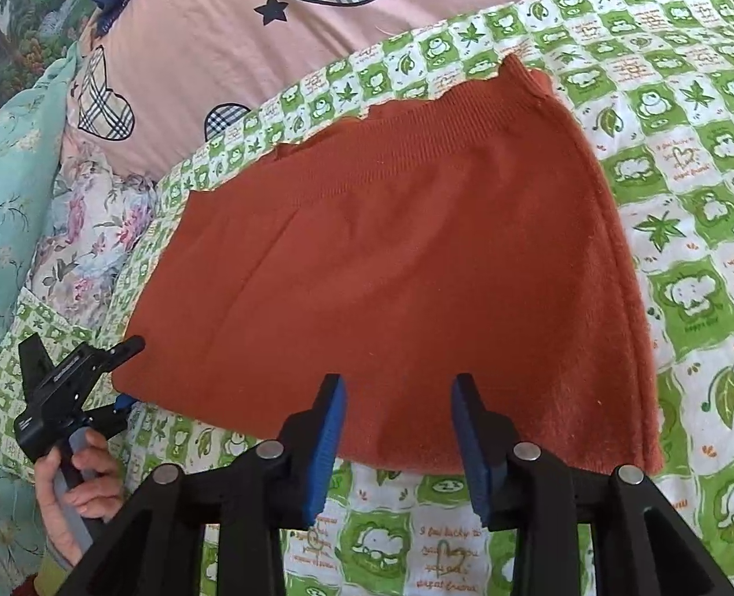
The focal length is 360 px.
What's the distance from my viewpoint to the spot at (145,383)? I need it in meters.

0.302 m

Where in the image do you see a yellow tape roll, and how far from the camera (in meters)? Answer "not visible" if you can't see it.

not visible

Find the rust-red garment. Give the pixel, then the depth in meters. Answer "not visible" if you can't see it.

(400,270), 0.226 m

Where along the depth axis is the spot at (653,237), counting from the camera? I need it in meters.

0.138 m

